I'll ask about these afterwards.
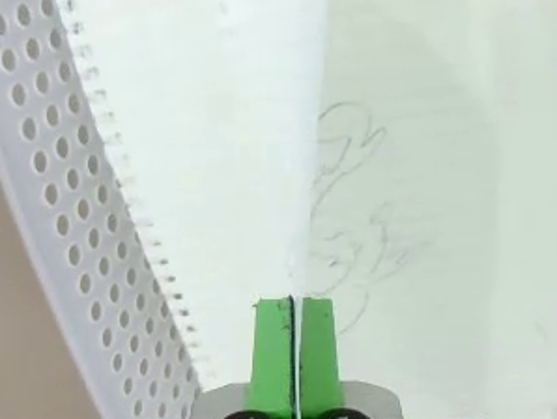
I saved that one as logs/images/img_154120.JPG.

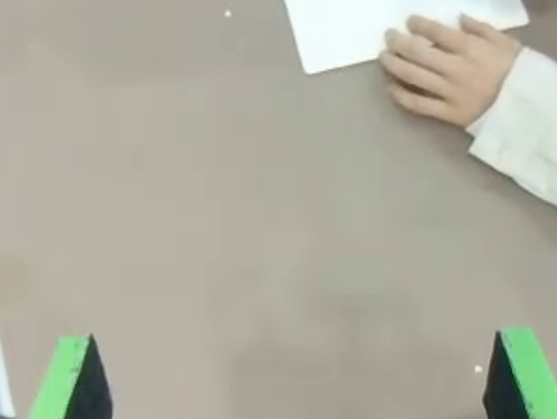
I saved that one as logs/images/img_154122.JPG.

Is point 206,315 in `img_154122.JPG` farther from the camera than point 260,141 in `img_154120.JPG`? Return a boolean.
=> true
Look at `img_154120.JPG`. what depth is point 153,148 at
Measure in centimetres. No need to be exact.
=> 23
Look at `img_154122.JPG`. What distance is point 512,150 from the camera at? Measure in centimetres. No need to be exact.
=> 51
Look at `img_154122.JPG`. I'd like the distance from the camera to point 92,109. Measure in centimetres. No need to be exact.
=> 58
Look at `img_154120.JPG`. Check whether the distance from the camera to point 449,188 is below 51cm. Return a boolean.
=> true
